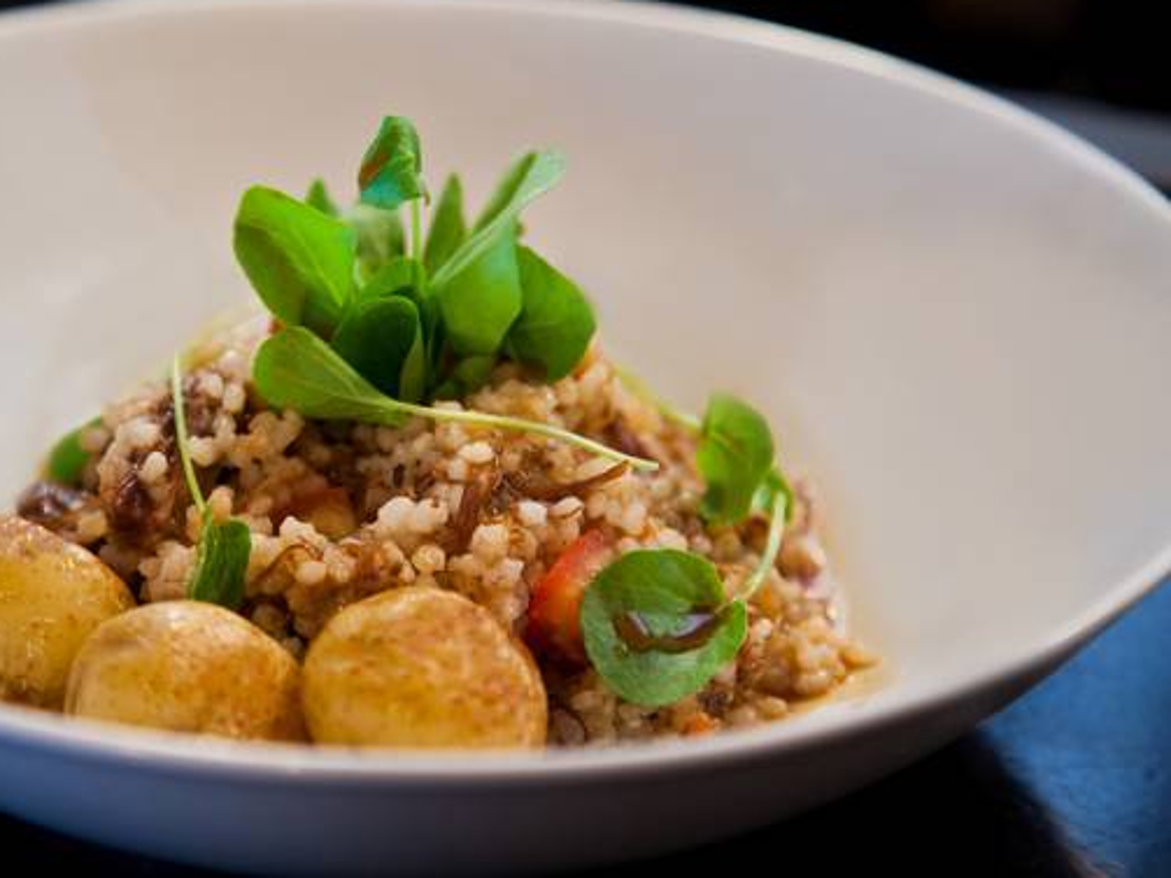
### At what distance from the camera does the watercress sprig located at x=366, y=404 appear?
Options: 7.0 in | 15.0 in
15.0 in

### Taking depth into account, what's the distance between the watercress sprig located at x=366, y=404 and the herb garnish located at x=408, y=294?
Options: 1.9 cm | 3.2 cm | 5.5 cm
1.9 cm

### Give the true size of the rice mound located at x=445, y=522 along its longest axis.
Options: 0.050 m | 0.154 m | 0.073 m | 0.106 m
0.106 m

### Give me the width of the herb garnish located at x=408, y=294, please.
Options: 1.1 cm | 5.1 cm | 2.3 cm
5.1 cm

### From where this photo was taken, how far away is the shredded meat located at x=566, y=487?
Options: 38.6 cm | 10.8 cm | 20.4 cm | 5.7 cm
38.6 cm

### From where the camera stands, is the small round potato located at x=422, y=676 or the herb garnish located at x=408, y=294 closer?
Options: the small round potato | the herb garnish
the small round potato

